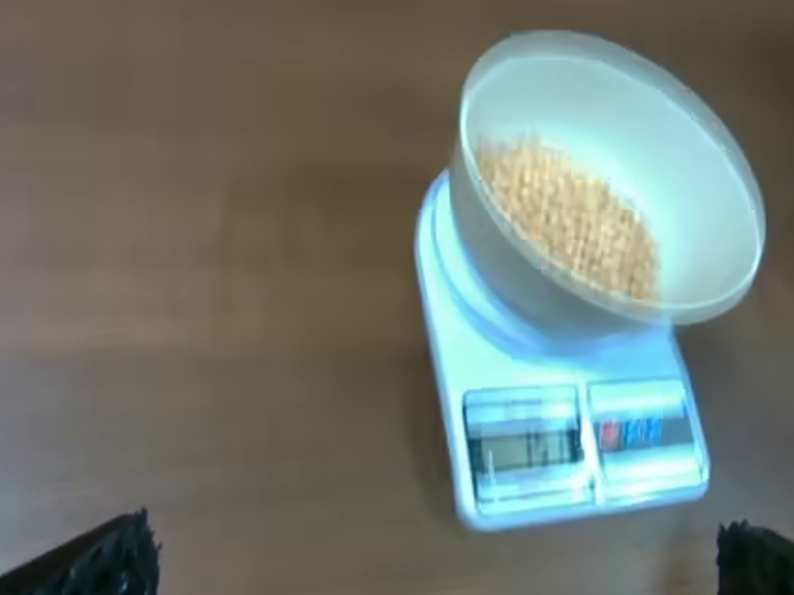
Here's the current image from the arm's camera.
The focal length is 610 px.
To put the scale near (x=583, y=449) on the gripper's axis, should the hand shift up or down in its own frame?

down

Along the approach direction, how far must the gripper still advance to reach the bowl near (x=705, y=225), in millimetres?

264mm

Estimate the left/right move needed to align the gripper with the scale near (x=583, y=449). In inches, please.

2.7in right

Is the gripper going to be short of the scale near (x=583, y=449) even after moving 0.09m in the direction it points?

yes

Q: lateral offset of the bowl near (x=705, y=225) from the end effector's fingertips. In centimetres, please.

14.1cm right

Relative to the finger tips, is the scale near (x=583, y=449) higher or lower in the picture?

higher

